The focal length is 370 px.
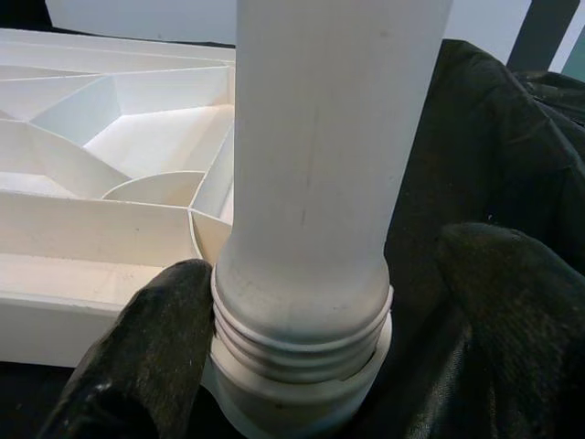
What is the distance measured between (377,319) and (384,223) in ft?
0.076

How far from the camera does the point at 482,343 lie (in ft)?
0.262

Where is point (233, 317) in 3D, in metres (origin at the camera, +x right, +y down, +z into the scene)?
(-0.013, 0.022, 0.079)

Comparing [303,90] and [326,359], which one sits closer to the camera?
[303,90]

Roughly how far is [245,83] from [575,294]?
6.7 centimetres

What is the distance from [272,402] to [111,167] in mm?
163

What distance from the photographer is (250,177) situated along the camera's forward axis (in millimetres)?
65

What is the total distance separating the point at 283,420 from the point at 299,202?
5.6cm

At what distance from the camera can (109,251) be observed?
7.07 inches

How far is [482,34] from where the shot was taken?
49.2 cm

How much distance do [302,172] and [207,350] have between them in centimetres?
4.7

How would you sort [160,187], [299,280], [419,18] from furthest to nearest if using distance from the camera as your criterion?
[160,187], [299,280], [419,18]

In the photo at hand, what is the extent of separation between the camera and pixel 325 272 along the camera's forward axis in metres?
0.072

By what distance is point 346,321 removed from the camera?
0.251ft

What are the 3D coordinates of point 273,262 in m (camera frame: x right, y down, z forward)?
(-0.004, 0.009, 0.072)

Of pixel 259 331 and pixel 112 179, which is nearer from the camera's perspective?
pixel 259 331

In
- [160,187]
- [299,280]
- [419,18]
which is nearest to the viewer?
[419,18]

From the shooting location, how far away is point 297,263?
0.070m

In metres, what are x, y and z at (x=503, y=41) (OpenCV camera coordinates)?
(0.284, -0.235, 0.494)

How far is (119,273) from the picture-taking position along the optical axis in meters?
0.179

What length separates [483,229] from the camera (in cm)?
8.6

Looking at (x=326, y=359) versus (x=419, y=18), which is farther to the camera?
(x=326, y=359)

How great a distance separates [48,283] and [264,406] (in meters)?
0.142
